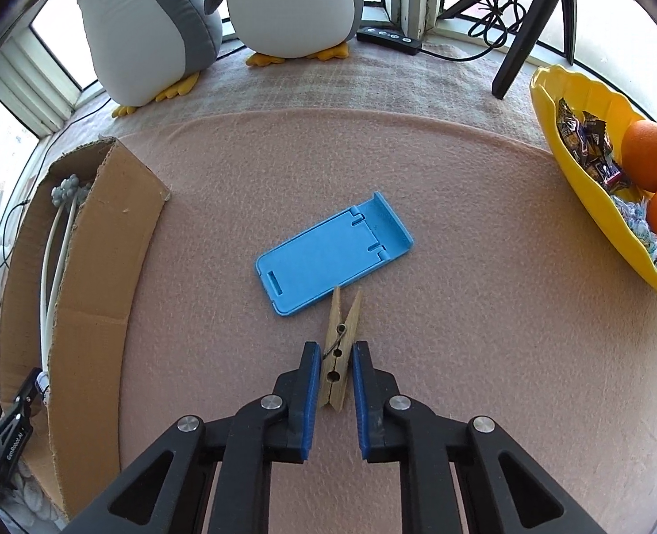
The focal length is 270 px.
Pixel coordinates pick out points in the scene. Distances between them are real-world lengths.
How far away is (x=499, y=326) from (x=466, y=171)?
0.315 ft

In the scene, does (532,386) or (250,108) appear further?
(250,108)

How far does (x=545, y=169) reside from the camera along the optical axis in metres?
0.144

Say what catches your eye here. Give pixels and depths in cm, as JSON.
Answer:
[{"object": "wooden clothespin", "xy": [339, 353], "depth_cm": 12.3}, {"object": "pink cloth", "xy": [467, 304], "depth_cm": 12.6}]

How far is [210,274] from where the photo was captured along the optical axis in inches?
5.87

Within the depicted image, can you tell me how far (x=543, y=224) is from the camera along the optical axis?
0.434 feet

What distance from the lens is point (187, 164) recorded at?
7.12 inches

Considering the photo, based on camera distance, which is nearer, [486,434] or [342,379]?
[486,434]

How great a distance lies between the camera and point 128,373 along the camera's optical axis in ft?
0.450

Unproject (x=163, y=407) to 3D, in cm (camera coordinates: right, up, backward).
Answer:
(-10.2, -8.4, -12.8)

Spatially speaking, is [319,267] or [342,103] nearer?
[319,267]

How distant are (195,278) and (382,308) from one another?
4.26 inches

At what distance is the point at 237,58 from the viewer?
9.24 inches

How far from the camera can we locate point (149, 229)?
157 mm

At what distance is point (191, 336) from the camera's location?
0.139m

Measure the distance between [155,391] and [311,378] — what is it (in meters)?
0.115

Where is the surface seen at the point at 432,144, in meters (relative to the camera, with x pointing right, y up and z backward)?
(0.068, 0.081, -0.158)

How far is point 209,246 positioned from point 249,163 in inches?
2.48
